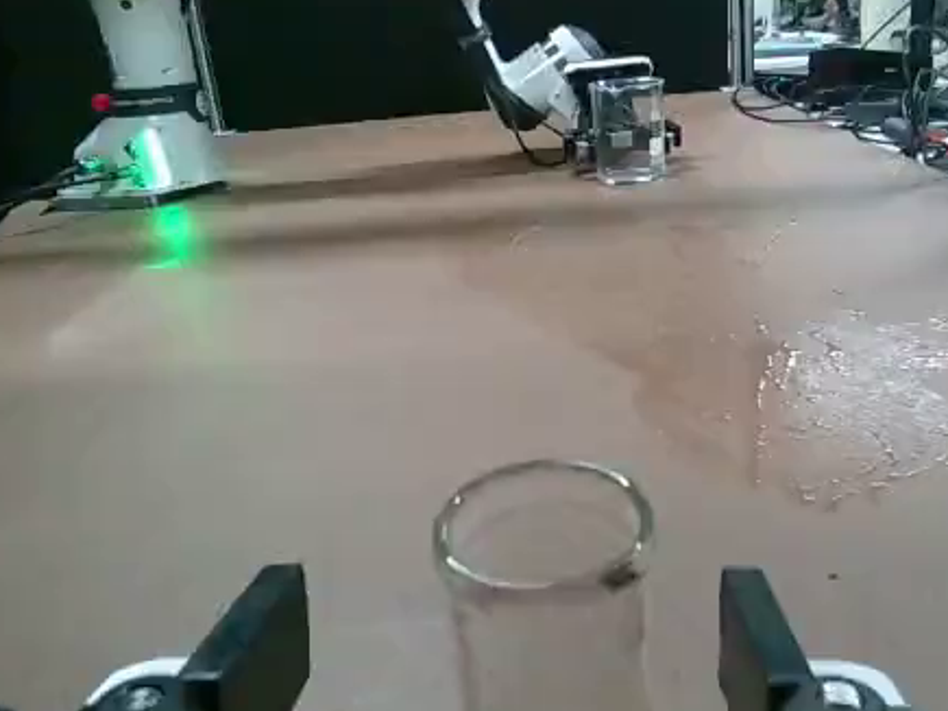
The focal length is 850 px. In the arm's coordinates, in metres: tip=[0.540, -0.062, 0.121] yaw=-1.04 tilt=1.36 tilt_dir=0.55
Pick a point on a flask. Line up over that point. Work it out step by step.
Flask: pixel (541, 572)
Where the gripper would land: below the picture
Gap right in the picture ≈ -0.012 m
Gap up in the picture ≈ 0.160 m
Picture right, in the arm's axes = (cos(yaw), sin(yaw)) = (cos(-1.04), sin(-1.04)) = (0.506, -0.862)
Picture up, in the arm's axes = (-sin(yaw), cos(yaw)) = (0.862, 0.506)
Move = gap right × picture right + gap up × picture up = -0.012 × (0.506, -0.862) + 0.160 × (0.862, 0.506) = (0.132, 0.091) m
New position = tip + move = (0.540, -0.062) + (0.132, 0.091) = (0.672, 0.029) m
Length of the move = √(0.132² + 0.091²) = 0.160 m
Lined up to begin with (within 0.02 m)? 0.160 ≥ 0.02, so no
